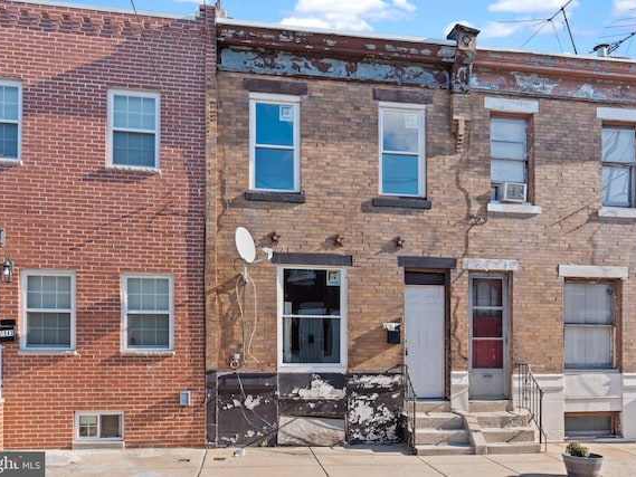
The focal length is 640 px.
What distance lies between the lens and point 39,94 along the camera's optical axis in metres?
10.1

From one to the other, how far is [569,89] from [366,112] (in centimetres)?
393

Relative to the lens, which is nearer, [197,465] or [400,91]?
[197,465]

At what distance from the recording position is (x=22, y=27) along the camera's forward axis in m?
10.0

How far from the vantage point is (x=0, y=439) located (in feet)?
31.3

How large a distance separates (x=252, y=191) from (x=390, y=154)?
2.57 metres

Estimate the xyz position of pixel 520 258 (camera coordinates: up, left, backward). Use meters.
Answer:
(-0.36, -3.66, -11.47)

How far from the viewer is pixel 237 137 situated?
35.0ft

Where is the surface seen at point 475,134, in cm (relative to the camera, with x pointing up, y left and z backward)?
(188, -284, -1145)

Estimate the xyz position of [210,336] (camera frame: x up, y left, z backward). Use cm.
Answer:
(-159, 173, -1029)

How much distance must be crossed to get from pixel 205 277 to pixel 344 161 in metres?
3.09

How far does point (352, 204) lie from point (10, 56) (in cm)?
593

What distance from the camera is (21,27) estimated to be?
1003cm

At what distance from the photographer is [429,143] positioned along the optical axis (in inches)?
445

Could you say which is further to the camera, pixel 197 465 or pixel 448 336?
pixel 448 336

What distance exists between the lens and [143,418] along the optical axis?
10.1 metres

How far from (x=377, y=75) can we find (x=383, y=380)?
530cm

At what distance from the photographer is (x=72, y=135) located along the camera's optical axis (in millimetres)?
10123

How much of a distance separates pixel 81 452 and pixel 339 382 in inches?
164

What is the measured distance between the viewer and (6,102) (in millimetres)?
10057
